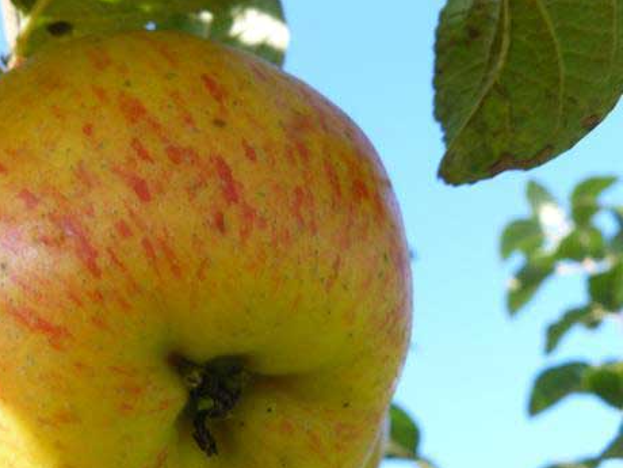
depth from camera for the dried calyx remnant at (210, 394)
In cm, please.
Roughly 25.0 cm from the viewpoint.
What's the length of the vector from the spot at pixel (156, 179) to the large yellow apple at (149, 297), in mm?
About 16 mm apart.
